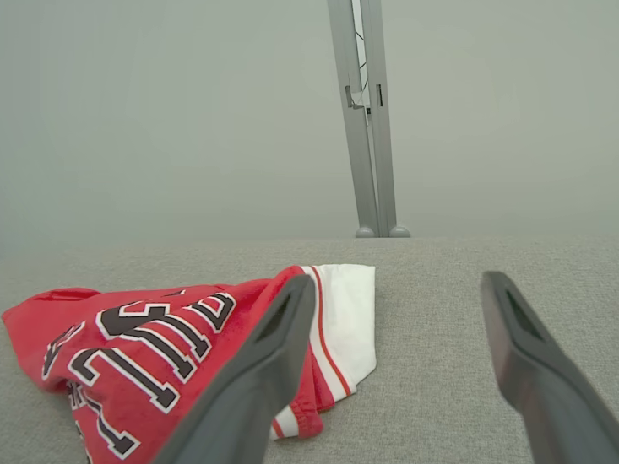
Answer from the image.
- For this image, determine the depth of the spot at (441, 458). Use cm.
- 22.9 cm
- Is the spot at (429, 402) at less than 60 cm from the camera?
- yes
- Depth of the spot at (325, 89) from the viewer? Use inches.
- 28.4 in
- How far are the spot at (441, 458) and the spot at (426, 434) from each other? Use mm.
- 18 mm
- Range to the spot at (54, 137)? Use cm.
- 94.3 cm
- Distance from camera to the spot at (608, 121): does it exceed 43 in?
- no
